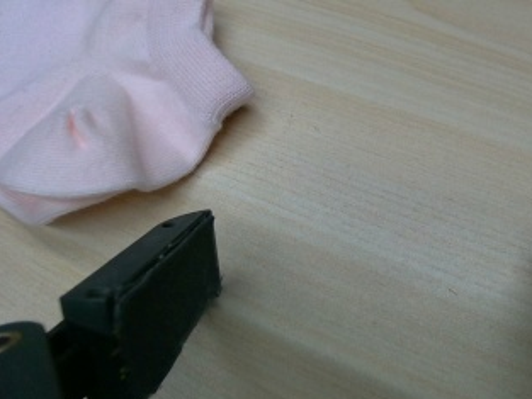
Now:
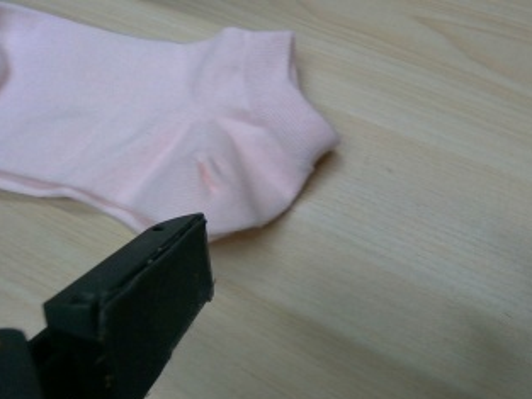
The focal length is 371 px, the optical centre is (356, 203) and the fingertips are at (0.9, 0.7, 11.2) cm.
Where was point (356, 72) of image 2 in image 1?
[286, 25]
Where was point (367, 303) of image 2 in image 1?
[279, 281]
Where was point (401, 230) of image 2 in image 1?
[327, 194]
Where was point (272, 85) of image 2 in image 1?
[177, 32]
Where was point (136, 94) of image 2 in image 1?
[24, 51]
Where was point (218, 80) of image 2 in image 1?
[117, 30]
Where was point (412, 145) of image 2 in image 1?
[345, 100]
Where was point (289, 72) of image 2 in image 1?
[202, 20]
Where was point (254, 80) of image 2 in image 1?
[157, 28]
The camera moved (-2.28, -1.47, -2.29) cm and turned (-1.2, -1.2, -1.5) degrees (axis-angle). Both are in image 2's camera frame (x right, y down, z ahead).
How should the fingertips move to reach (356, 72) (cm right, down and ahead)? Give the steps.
In image 1: (286, 25)
Lens distortion: small
With the camera's turn undone = (286, 25) rotated by (1.2, 1.2, 1.5) degrees = (298, 14)
Parallax in x = 298 − 356 = -58 px
Pixels from centre = 298 − 356 = -58 px
Depth = (focal length × move right − pixels from centre × move ahead) / parallax = (371 × (-2.28) − (-58) × (-2.29)) / (-58) = (-845.88 − 132.82) / (-58) = -978.7 / (-58) = 16.9 cm
Right of the camera = (x − centre x) × depth / focal length = (356 − 356) × 16.9 / 371 = 0.0 cm
Down from the camera = (y − centre y) × depth / focal length = (72 − 203) × 16.9 / 371 = -6.0 cm
Offset = (right, down, depth) − fingertips = (0.0, -6.0, 16.9) − (0.9, 0.7, 11.2) = (-0.9, -6.7, 5.7) cm
Between the fingers? no
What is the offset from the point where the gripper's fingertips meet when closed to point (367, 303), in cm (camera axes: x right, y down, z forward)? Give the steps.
In image 1: (279, 281)
Lens distortion: small
With the camera's turn undone = (279, 281) rotated by (1.2, 1.2, 1.5) degrees = (285, 271)
Parallax in x = 285 − 367 = -82 px
Pixels from centre = 285 − 356 = -71 px
Depth = (focal length × move right − pixels from centre × move ahead) / parallax = (371 × (-2.28) − (-71) × (-2.29)) / (-82) = (-845.88 − 162.59) / (-82) = -1008.47 / (-82) = 12.3 cm
Right of the camera = (x − centre x) × depth / focal length = (367 − 356) × 12.3 / 371 = 0.4 cm
Down from the camera = (y − centre y) × depth / focal length = (303 − 203) × 12.3 / 371 = 3.3 cm
Offset = (right, down, depth) − fingertips = (0.4, 3.3, 12.3) − (0.9, 0.7, 11.2) = (-0.5, 2.6, 1.1) cm
Between the fingers? no
